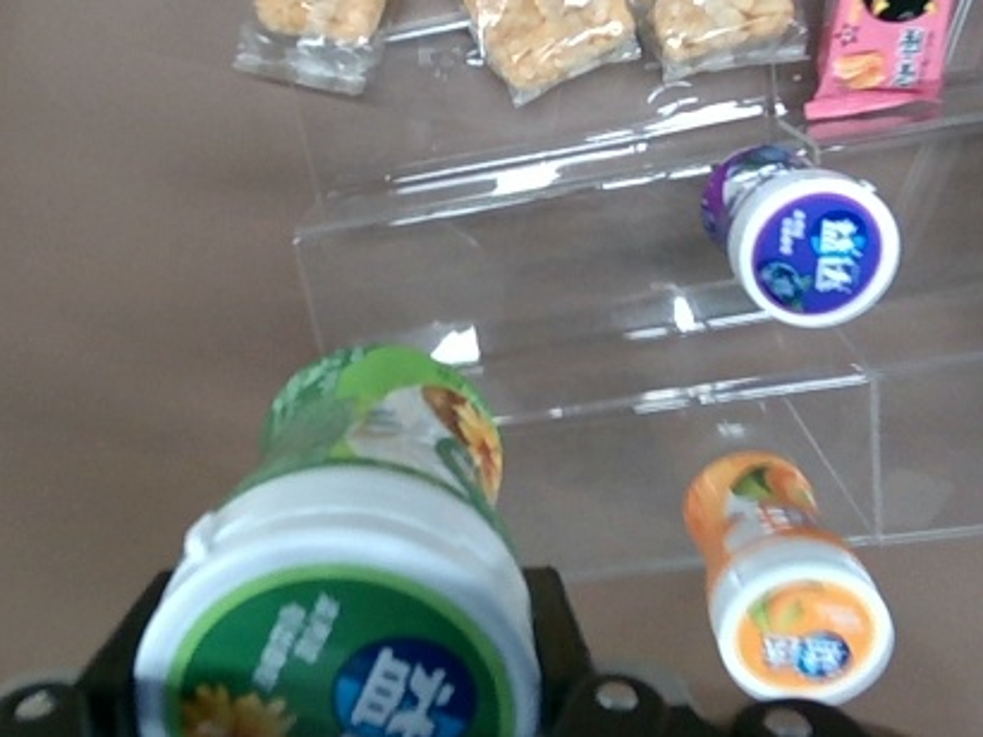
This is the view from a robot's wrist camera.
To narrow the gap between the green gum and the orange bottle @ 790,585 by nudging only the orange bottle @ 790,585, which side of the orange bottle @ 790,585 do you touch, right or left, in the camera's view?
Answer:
Right
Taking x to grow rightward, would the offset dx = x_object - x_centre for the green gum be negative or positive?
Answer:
Negative
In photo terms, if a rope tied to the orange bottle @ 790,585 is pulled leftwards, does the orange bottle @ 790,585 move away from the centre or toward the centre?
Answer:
Toward the centre
